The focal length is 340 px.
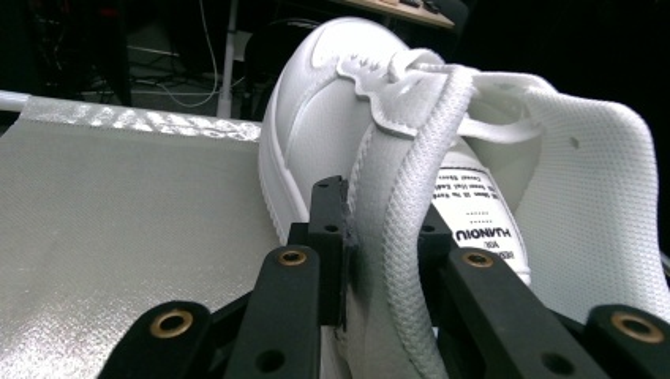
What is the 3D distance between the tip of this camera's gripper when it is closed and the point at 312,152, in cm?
3.8

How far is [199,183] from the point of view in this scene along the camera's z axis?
0.199 meters

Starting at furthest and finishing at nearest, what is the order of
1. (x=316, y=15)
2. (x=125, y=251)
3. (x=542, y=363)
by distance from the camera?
(x=316, y=15) → (x=125, y=251) → (x=542, y=363)

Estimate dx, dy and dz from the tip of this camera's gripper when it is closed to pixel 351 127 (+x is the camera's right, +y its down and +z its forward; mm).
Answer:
(-5, -27, 0)

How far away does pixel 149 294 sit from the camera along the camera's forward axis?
0.464ft

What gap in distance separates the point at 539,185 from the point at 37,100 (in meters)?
0.273

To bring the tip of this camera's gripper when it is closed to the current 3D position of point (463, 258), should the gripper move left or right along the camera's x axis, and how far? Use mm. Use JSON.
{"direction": "right", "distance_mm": 17}

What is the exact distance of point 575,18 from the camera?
105.3 cm

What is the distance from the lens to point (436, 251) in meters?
0.079

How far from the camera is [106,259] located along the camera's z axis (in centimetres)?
14.8

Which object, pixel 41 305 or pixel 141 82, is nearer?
pixel 41 305

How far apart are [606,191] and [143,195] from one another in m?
0.197

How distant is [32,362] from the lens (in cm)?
11.2

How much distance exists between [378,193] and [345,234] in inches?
0.51

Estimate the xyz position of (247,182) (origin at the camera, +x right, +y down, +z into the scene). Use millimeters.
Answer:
(-53, -4, 212)

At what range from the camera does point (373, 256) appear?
0.267ft

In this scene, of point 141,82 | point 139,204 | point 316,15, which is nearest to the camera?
point 139,204

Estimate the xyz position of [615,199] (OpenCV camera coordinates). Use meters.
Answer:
(0.077, 0.003, 0.092)

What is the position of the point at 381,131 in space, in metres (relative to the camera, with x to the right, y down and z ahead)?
(0.013, -0.015, 0.089)

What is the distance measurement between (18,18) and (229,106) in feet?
2.661

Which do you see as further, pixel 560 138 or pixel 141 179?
pixel 141 179

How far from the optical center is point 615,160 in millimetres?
92

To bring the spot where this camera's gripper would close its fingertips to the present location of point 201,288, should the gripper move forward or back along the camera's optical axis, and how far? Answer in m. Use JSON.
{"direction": "forward", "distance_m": 0.038}

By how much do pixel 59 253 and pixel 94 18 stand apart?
5.540ft

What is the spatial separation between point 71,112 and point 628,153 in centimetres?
27.1

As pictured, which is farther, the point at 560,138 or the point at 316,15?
the point at 316,15

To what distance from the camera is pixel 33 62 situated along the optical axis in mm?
1186
